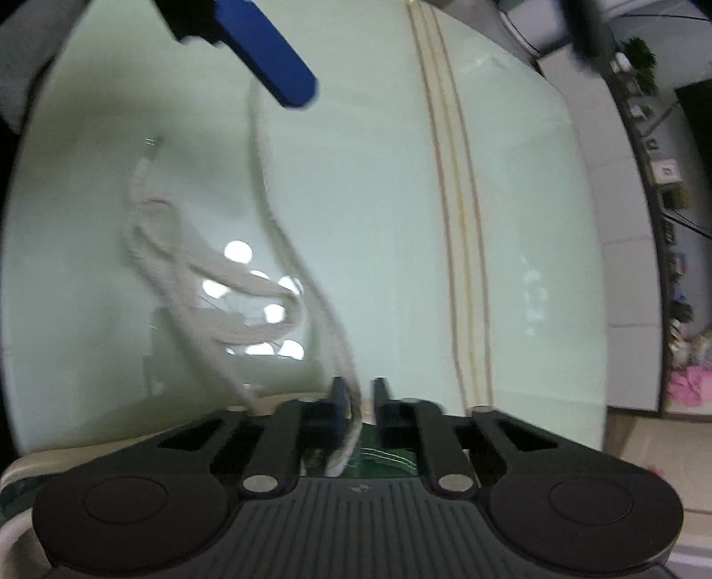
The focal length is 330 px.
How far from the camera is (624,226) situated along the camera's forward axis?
1295 mm

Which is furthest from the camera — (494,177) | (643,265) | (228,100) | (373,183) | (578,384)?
(643,265)

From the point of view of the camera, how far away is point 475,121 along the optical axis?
1.037ft

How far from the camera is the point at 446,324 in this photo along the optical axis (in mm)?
282

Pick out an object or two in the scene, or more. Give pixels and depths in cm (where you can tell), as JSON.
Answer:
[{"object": "white lace", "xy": [178, 275]}, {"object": "worktop", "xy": [534, 223], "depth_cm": 35.7}]

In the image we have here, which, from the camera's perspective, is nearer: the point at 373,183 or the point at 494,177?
the point at 373,183

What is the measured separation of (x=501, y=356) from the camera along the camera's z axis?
318 millimetres

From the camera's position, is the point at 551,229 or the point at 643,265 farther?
the point at 643,265

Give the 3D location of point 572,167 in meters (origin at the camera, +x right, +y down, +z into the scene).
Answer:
(0.353, -0.232, 0.432)

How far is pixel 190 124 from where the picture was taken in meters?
0.18

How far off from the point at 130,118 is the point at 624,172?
6.456 feet

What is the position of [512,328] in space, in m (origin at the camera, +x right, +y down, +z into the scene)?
(0.164, 0.021, 0.328)

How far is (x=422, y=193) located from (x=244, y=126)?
0.16 metres

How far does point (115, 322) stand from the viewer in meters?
0.16

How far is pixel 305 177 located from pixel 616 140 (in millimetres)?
1903

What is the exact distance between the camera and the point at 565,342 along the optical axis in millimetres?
389

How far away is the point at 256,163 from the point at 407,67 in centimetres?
20.2

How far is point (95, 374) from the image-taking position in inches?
6.05
